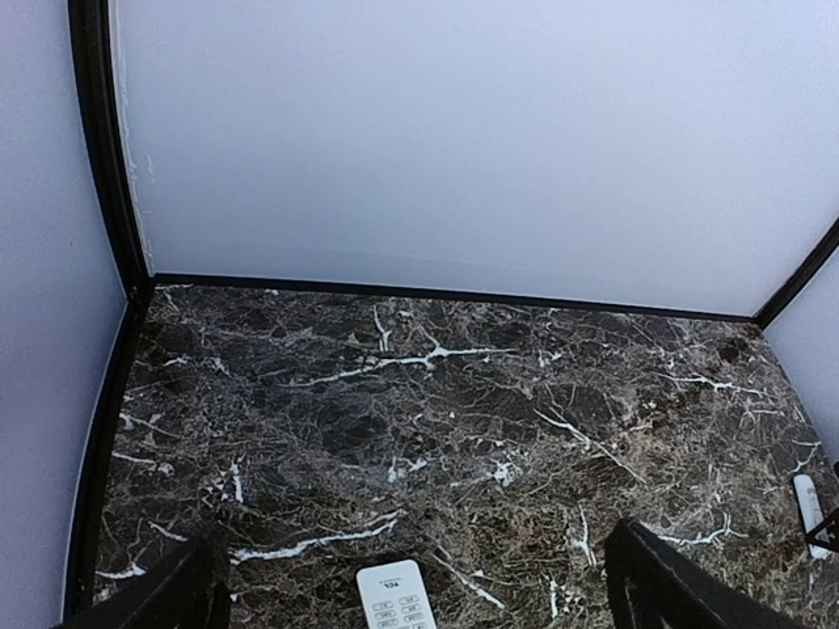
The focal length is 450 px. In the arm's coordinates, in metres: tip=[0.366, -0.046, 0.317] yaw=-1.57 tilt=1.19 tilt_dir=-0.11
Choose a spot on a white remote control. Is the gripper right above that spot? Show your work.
White remote control: pixel (395, 599)
Spot straight below the gripper: (329, 627)
Offset right in the image ≈ 0.053 m
Offset up in the image ≈ 0.027 m
Image right, in the arm's axes = (cos(yaw), sin(yaw)) = (cos(-1.57), sin(-1.57)) = (0.001, -1.000)
Image up, in the arm's axes = (-sin(yaw), cos(yaw)) = (1.000, 0.001)
Move = offset right × image right + offset up × image up = 0.053 × (0.001, -1.000) + 0.027 × (1.000, 0.001) = (0.027, -0.053) m
Goal = tip + move = (0.366, -0.046) + (0.027, -0.053) = (0.393, -0.099) m
Distance to move = √(0.027² + (-0.053)²) = 0.059 m
Lined up (within 0.02 m)? 0.059 ≥ 0.02, so no
